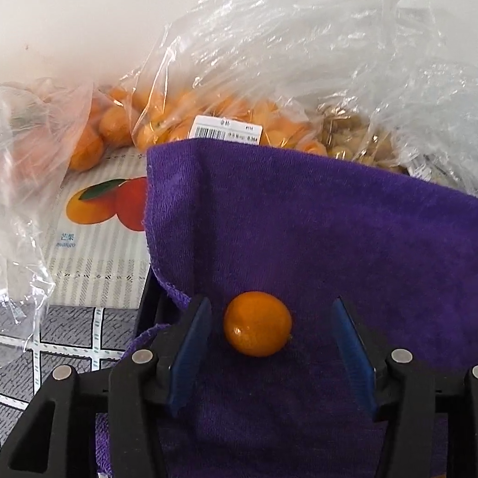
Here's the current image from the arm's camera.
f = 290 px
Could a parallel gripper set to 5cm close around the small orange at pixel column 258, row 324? yes
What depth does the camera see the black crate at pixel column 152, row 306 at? 12.1cm
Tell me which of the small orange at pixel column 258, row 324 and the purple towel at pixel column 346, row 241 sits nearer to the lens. the small orange
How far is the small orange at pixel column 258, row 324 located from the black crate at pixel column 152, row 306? 5.0cm
